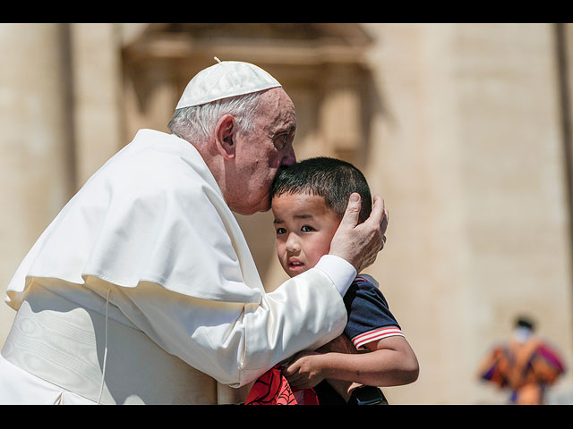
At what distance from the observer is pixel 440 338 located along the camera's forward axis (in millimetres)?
23547

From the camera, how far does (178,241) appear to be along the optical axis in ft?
19.2

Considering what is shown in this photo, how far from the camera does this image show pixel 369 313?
6.39 m

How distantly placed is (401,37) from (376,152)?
1423mm

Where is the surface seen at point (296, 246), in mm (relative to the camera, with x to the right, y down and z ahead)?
(33, 101, 6781)

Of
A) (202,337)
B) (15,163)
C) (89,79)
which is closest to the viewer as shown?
(202,337)

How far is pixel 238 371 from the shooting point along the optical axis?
576 cm

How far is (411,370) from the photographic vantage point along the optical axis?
20.6 ft

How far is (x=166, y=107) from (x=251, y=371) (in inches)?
681

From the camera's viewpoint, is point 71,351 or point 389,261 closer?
point 71,351

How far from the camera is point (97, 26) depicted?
22234 millimetres

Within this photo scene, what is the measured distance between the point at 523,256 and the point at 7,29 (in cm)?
704

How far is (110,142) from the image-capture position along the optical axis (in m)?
21.9

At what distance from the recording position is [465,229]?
23.1m

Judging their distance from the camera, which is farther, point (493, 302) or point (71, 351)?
point (493, 302)

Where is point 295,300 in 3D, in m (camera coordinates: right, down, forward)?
(0.02, 0.24, 5.96)

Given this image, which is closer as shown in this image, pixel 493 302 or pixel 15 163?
pixel 15 163

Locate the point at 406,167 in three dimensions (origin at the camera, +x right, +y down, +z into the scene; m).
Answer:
(1.36, -0.53, 24.17)

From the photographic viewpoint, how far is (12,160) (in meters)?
18.6

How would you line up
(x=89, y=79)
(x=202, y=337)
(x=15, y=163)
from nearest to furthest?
(x=202, y=337)
(x=15, y=163)
(x=89, y=79)

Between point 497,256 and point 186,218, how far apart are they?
1738 centimetres

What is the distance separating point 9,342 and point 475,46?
17603 millimetres

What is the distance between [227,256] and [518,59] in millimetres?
18081
